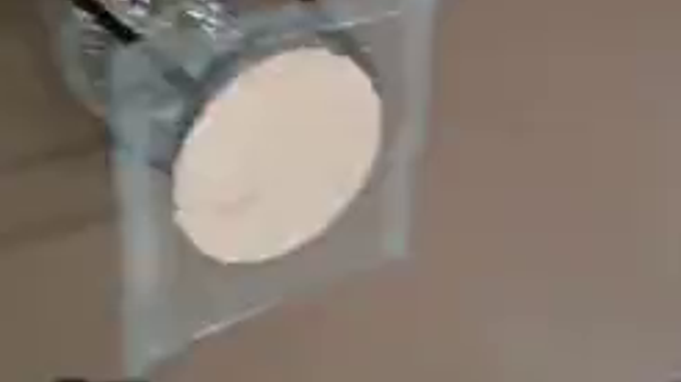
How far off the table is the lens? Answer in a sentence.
It's 402 mm up.
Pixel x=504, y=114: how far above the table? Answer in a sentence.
Its height is 0 mm.
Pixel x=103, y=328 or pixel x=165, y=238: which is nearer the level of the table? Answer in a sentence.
Pixel x=103, y=328 is lower.
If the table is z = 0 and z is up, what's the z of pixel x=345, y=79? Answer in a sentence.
It's 129 mm up.
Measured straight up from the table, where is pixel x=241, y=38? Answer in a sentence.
Its height is 120 mm.
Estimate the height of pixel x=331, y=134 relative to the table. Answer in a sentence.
Its height is 128 mm.
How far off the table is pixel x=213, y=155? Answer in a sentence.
It's 127 mm up.
